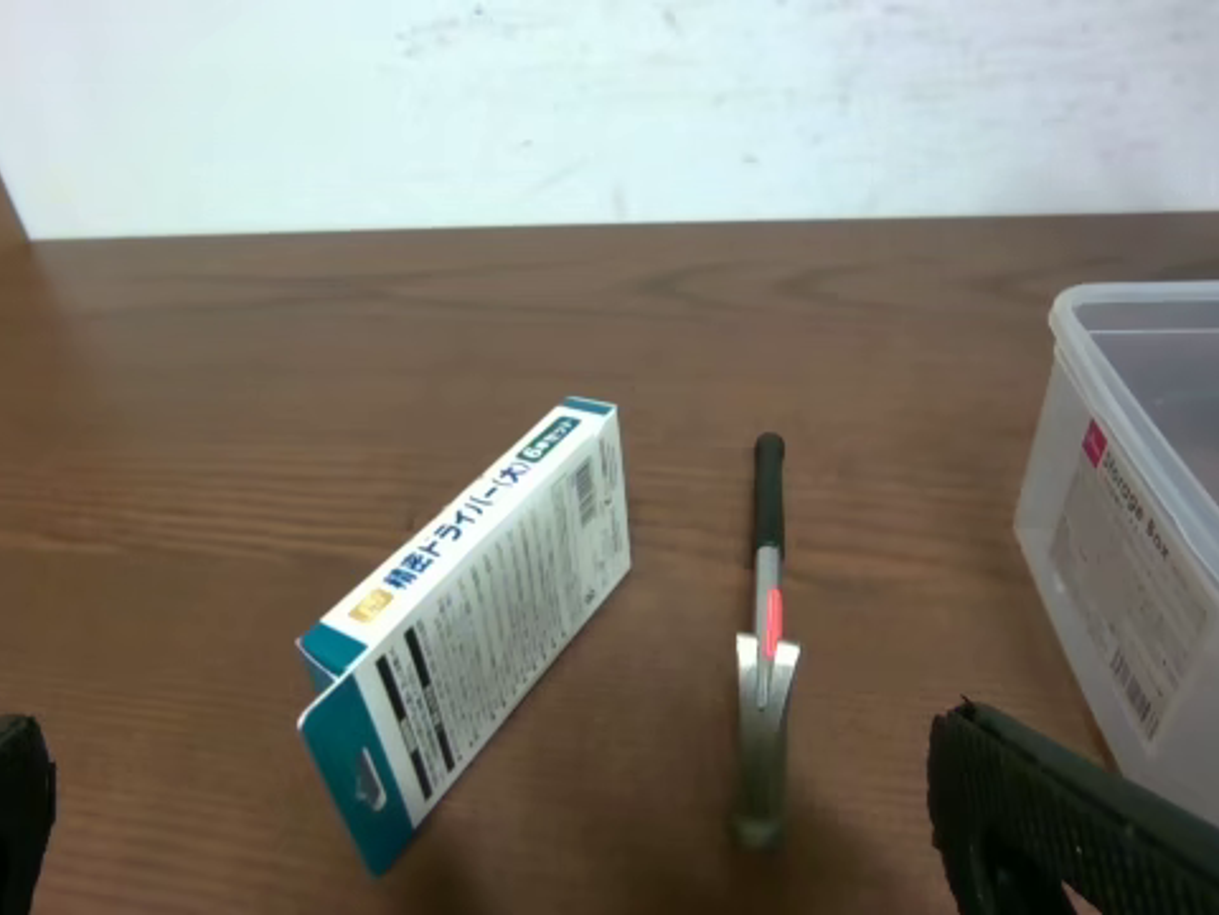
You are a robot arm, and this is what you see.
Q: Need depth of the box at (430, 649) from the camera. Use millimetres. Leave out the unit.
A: 230
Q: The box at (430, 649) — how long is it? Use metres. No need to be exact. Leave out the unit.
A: 0.14
